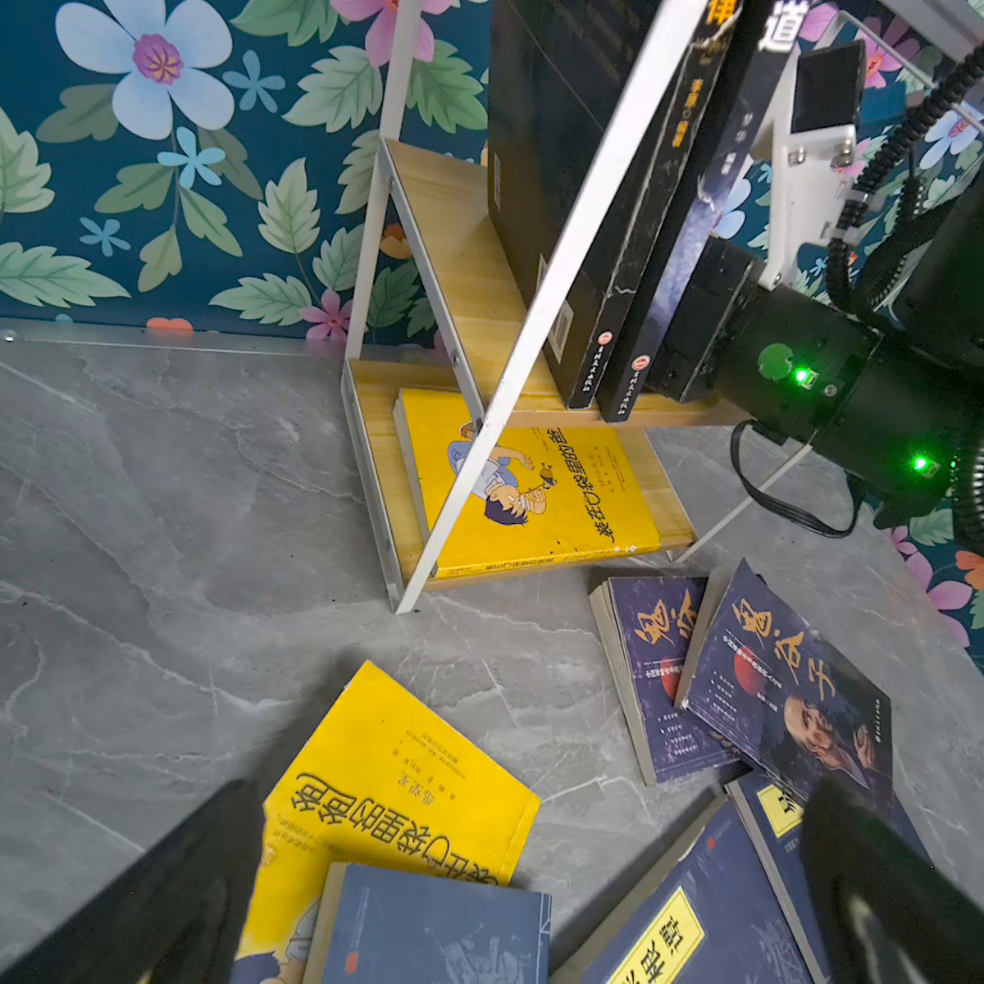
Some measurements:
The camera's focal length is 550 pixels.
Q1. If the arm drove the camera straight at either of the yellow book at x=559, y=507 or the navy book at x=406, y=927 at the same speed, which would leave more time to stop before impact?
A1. The yellow book

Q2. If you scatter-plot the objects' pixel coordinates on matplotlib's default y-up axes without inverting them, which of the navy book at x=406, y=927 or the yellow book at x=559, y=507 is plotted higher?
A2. The navy book

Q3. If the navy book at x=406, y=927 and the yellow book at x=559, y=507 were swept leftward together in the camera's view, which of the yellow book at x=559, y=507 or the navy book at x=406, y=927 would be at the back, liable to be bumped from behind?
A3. The yellow book

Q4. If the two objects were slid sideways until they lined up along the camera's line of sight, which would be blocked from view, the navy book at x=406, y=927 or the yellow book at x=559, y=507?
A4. The yellow book

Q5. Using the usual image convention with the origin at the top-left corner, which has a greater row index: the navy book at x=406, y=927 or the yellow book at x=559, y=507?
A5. The navy book

